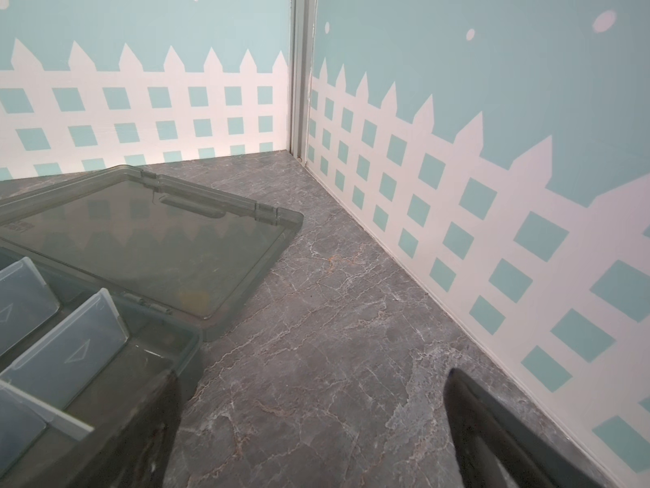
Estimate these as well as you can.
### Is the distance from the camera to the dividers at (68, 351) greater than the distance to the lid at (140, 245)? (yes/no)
no

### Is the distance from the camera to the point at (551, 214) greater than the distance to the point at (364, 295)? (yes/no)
no

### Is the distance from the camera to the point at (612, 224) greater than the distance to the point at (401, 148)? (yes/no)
no

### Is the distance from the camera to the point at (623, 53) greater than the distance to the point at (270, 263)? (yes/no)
no

